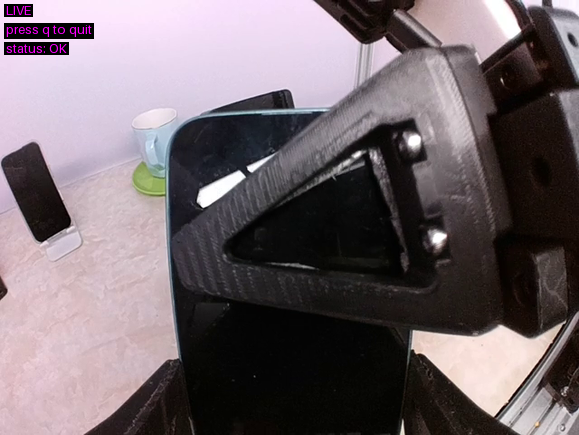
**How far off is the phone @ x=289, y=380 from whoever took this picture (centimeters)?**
8.8 centimeters, roughly.

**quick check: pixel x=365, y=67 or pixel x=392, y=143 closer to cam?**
Pixel x=392, y=143, I think.

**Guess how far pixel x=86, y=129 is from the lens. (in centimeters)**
54.5 centimeters or so.

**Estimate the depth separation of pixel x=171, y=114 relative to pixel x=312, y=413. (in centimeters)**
Something like 43.6 centimeters.

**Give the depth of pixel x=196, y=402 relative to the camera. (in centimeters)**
Its depth is about 9.0 centimeters.

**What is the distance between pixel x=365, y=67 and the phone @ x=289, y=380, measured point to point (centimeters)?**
85.2 centimeters or so.

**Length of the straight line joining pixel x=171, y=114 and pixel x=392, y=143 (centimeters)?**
approx 54.0 centimeters

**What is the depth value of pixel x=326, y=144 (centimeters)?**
Depth: 6.7 centimeters.

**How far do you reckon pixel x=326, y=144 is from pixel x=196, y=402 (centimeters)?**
I'd say 8.8 centimeters.

